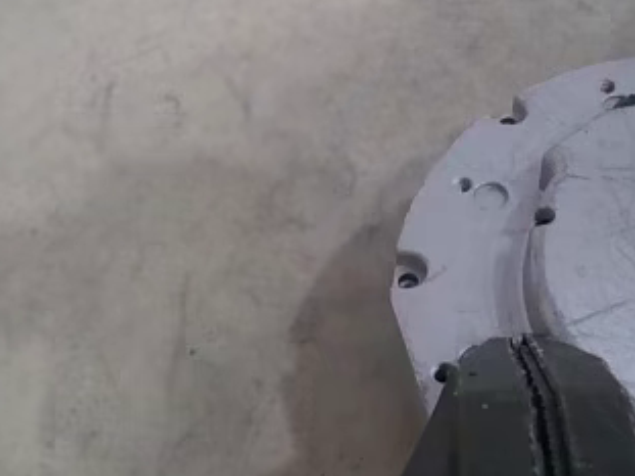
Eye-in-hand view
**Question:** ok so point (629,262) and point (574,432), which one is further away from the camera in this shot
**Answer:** Point (629,262) is further away.

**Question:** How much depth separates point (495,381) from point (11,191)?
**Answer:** It's 8.0 centimeters deeper.

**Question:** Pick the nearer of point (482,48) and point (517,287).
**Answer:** I'd say point (517,287).

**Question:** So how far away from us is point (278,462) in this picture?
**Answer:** 12.5 centimeters from the camera.

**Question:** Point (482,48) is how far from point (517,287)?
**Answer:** I get 8.7 centimeters.

